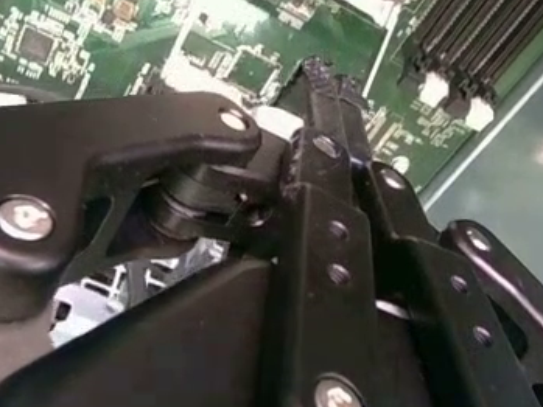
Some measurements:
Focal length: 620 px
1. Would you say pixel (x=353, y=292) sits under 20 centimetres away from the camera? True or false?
True
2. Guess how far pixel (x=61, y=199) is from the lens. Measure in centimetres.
Its depth is about 7.6 centimetres.
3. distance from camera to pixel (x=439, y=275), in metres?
Roughly 0.096 metres.
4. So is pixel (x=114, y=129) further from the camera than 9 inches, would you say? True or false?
False
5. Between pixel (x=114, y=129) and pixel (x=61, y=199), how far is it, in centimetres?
approx 2.1 centimetres
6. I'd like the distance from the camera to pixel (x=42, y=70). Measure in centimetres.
Estimated at 22.7 centimetres.
